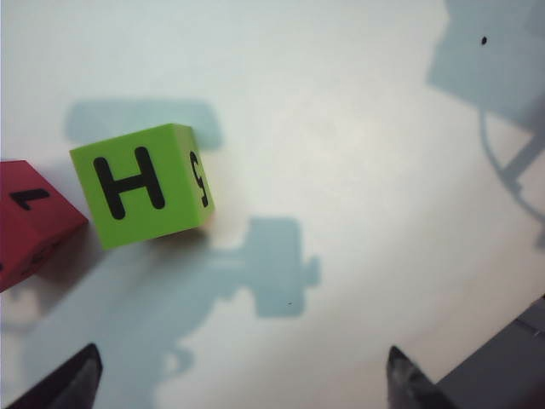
Operator: From the camera's view, is it false that the red block near (38, 219) is to the left of the gripper?
Robot: no
Operator: To reach the red block near (38, 219) starting at the lime green block near (142, 179), which would be the wrong way to move in the image, left or right?
Robot: right
Operator: When adding a border on one side to centre the lime green block near (142, 179), which side is left without a border, right or left?
Robot: right
